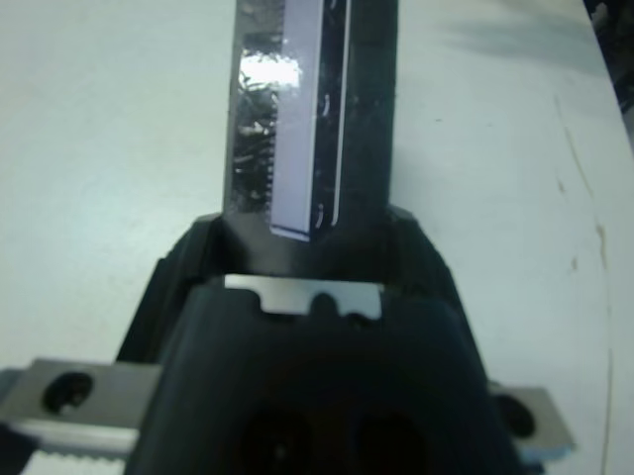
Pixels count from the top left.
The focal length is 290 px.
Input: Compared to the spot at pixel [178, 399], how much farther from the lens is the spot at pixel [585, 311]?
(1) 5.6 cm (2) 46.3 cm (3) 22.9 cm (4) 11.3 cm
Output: 4
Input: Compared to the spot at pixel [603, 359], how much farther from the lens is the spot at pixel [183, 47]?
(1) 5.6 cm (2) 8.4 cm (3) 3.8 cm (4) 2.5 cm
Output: 1
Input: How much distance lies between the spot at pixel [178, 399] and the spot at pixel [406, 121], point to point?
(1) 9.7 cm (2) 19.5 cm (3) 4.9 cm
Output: 2
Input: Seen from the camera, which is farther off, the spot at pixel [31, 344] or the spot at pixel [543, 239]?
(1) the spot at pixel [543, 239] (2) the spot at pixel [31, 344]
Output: 1
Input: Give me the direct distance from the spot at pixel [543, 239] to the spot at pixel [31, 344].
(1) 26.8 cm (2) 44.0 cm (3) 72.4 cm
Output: 1
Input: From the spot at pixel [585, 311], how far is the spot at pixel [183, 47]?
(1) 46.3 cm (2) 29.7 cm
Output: 2
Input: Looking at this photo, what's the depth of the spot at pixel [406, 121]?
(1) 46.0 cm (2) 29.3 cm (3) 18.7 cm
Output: 3
